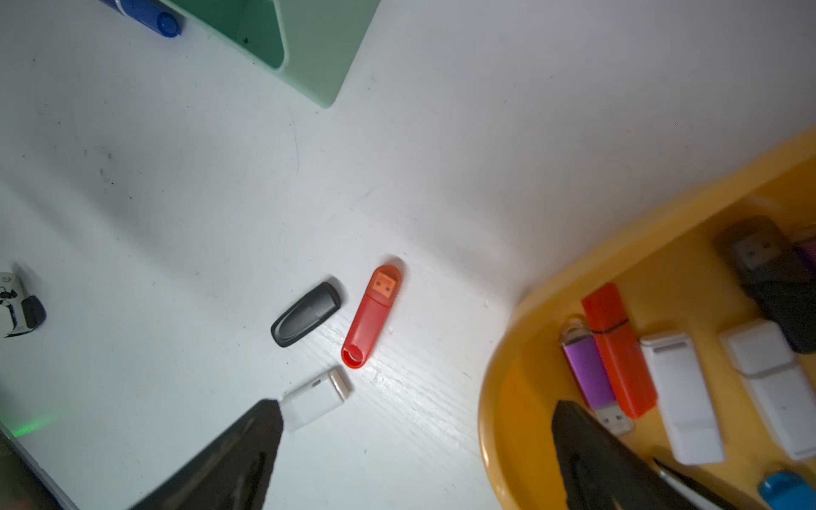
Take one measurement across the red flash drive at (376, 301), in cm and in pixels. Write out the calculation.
Real span ~ 6.5 cm
Edge pixels: (349, 367), (393, 264)
Span in pixels = sqrt((393 - 349)**2 + (367 - 264)**2) = 112 px
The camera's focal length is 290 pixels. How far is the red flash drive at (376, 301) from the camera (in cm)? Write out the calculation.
Distance = focal length * real span / span in pixels = 290 * 6.5 / 112 = 16.8 cm
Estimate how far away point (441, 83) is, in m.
0.146
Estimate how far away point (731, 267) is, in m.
0.122
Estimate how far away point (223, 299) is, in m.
0.197
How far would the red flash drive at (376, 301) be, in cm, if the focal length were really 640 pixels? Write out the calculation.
Distance = focal length * real span / span in pixels = 640 * 6.5 / 112 = 37.1 cm
